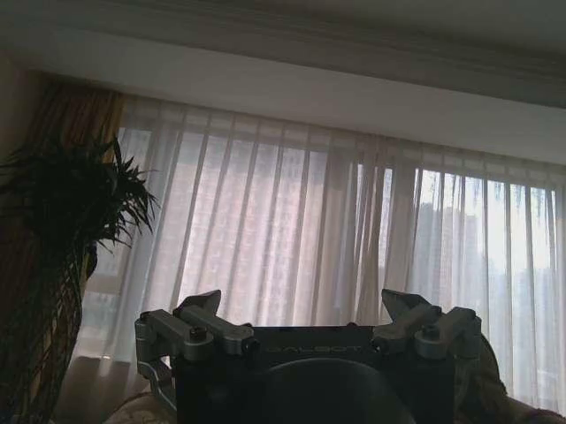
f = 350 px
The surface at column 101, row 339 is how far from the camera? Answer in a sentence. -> The depth of the surface at column 101, row 339 is 229.4 cm.
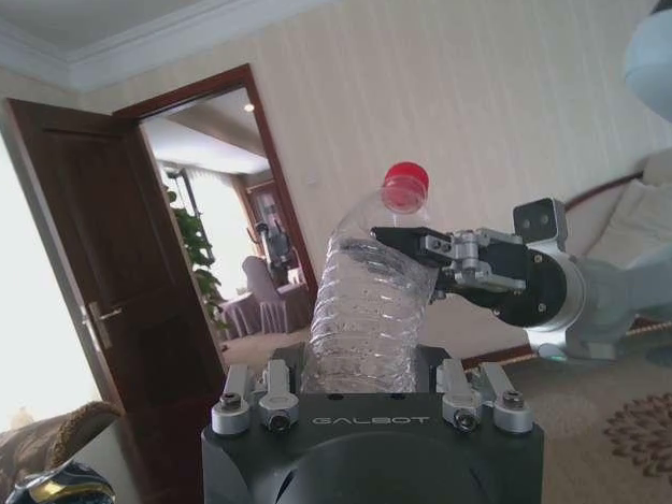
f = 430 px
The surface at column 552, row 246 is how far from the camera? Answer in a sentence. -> The depth of the surface at column 552, row 246 is 38.0 cm.
